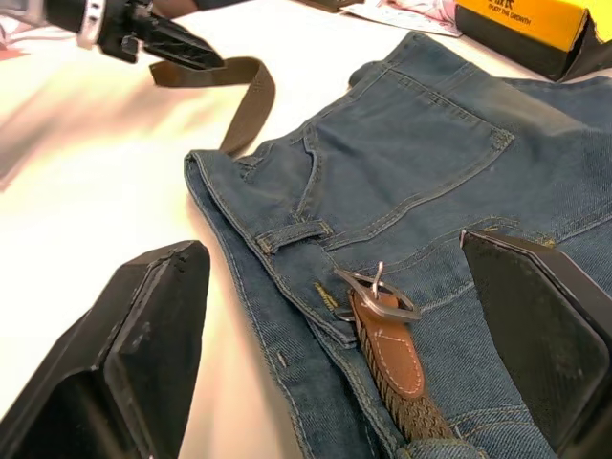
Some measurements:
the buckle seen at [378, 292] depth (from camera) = 0.19 m
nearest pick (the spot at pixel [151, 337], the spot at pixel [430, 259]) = the spot at pixel [151, 337]
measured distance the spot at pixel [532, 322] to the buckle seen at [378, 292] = 0.12 m
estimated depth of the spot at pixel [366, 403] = 0.15 m
